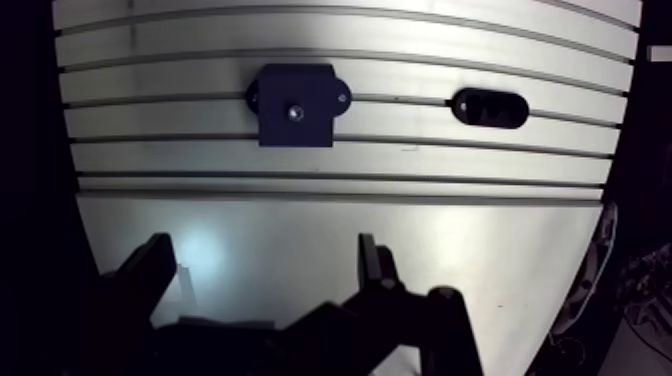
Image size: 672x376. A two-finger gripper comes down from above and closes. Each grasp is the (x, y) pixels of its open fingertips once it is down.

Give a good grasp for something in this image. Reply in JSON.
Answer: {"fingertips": [[487, 132], [493, 85]]}

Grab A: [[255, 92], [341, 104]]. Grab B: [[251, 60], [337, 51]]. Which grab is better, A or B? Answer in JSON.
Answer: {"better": "A", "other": "slips"}

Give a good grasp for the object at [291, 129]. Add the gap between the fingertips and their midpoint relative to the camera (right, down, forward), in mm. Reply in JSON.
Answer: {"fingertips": [[253, 105], [341, 105]], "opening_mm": 90, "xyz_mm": [-35, -95, 382]}

